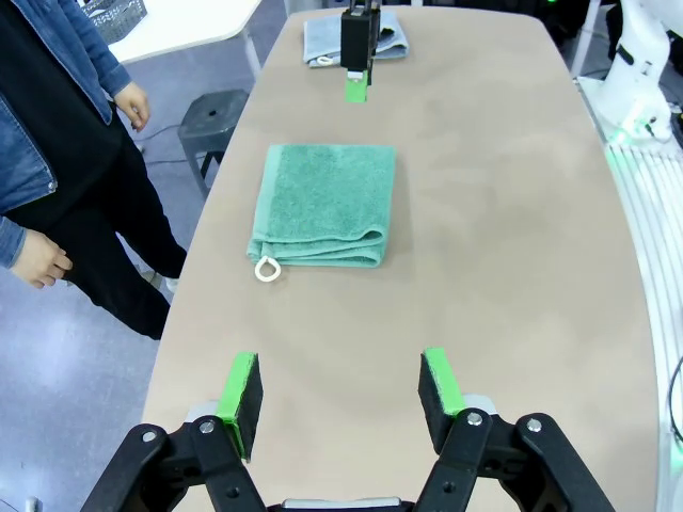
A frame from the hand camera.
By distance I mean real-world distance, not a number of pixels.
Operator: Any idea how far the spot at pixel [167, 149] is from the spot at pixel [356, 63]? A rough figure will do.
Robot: 76 in
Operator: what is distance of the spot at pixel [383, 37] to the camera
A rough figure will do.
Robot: 25 in
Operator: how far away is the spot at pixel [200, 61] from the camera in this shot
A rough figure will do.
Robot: 94 in
